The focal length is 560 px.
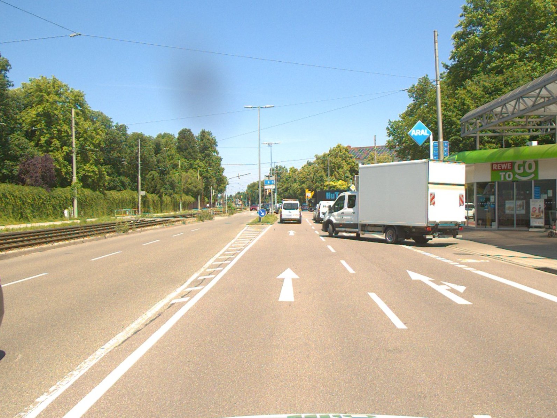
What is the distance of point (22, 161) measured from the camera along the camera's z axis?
5105 centimetres

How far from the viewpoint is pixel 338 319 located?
305 inches

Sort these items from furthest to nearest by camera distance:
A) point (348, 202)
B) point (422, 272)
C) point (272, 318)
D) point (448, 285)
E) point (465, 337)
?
point (348, 202) > point (422, 272) > point (448, 285) > point (272, 318) > point (465, 337)

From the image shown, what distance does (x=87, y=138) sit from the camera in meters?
62.7

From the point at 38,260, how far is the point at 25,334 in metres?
11.2

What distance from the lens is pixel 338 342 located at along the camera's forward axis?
635 centimetres

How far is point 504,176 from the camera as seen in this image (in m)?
28.3

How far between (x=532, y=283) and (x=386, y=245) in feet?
38.3

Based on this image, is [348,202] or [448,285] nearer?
[448,285]

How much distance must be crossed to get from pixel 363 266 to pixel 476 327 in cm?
716

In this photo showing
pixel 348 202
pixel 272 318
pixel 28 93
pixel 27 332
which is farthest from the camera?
pixel 28 93

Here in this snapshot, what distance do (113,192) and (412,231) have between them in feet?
180

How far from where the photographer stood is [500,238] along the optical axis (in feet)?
77.8

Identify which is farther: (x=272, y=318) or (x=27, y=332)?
(x=272, y=318)

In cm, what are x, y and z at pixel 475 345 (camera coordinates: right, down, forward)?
(223, 147, 629)

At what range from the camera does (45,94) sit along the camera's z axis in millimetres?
63108

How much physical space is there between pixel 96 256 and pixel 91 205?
4722 cm

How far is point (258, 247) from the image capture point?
66.0 feet

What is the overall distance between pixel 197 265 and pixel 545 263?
9.35 m

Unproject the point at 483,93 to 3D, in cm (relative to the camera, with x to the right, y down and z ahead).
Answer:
(1849, -994, 4995)

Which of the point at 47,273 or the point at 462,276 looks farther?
the point at 47,273

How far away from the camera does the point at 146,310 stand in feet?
27.4

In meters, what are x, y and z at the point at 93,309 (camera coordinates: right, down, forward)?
(-2.73, 1.42, 8.45)
